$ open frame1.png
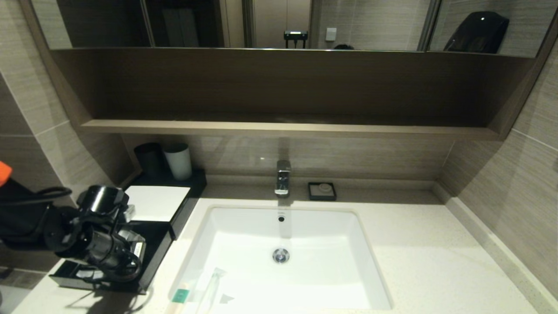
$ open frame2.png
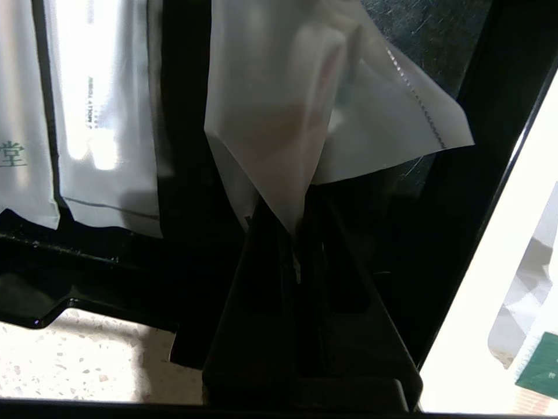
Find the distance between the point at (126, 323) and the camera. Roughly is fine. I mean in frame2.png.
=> 17cm.
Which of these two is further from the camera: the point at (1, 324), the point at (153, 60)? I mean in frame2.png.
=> The point at (1, 324).
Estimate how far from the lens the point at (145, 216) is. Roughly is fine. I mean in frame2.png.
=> 14cm.
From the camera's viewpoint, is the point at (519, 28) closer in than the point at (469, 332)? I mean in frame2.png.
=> Yep.
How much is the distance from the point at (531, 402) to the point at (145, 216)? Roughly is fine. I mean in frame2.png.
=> 19cm.
